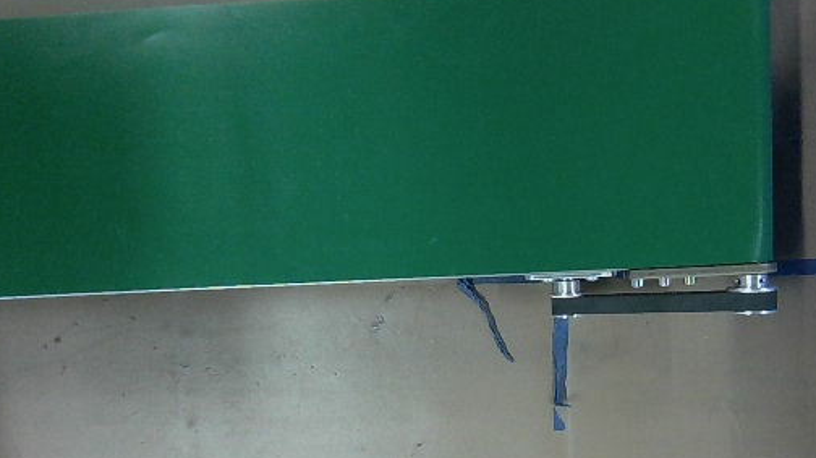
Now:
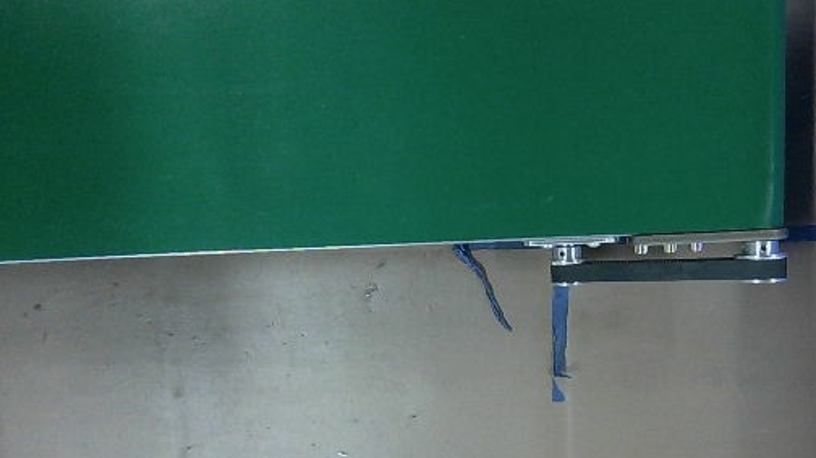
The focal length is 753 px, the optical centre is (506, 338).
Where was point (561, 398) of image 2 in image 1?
[561, 427]
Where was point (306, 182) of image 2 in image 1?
[318, 220]
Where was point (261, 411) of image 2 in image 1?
[271, 440]
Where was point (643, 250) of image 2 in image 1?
[639, 283]
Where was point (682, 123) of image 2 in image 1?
[674, 164]
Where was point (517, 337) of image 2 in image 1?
[519, 368]
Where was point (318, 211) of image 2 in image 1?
[329, 247]
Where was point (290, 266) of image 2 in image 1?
[301, 300]
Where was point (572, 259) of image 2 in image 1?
[571, 292]
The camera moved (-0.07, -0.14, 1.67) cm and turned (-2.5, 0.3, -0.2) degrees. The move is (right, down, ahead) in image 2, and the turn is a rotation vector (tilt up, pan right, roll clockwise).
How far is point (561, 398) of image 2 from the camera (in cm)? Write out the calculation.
In image 1: (561, 427)
Lens distortion: small
Without the rotation = (561, 427) rotated by (2.5, -0.3, 0.2) degrees = (557, 394)
Parallax in x = 557 − 561 = -4 px, too small to triangulate
Depth ≈ 47.3 cm
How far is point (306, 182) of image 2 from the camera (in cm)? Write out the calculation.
In image 1: (318, 220)
Lens distortion: small
Without the rotation = (318, 220) rotated by (2.5, -0.3, 0.2) degrees = (313, 185)
Parallax in x = 313 − 306 = 7 px, too small to triangulate
Depth ≈ 38.5 cm
